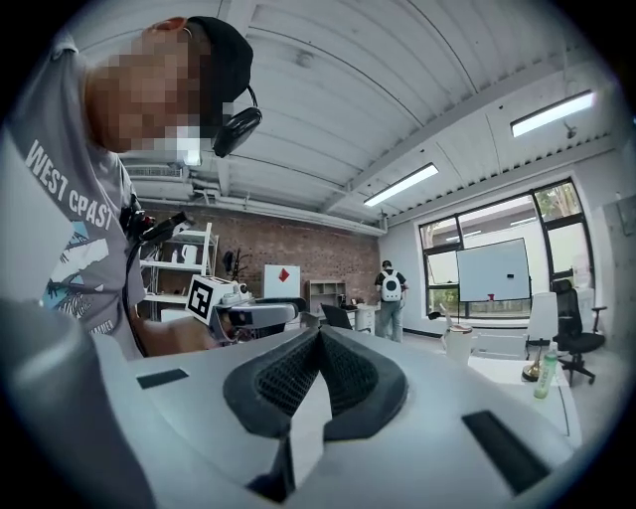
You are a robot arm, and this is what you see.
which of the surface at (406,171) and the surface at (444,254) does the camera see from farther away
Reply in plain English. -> Probably the surface at (444,254).
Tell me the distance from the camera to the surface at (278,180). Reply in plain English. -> It's about 7.6 ft away.
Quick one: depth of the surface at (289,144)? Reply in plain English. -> It's about 5.3 ft away.
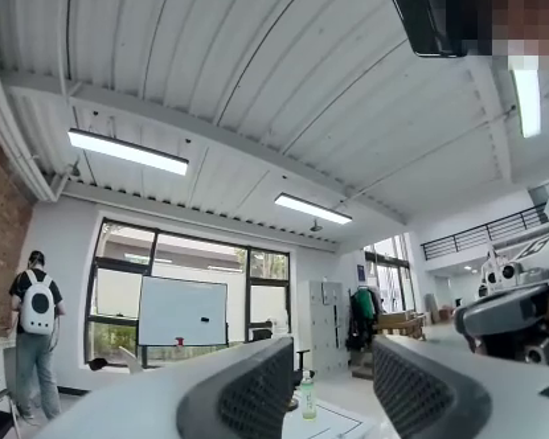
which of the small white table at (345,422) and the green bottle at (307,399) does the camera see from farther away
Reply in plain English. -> Probably the green bottle.
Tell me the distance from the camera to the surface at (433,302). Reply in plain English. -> It's about 17.9 ft away.
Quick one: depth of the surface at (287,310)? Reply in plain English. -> It's about 13.1 ft away.
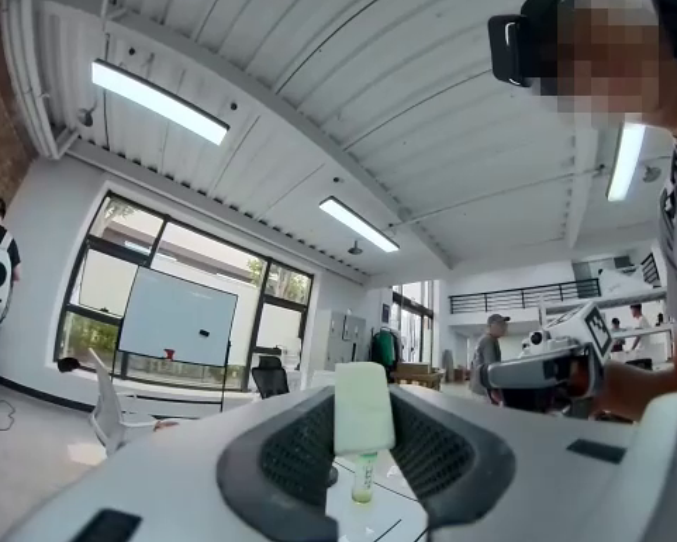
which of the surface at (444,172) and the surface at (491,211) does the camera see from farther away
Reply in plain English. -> Probably the surface at (491,211).
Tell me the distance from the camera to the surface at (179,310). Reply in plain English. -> It's about 6.8 ft away.
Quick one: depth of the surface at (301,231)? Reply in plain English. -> It's about 11.1 ft away.
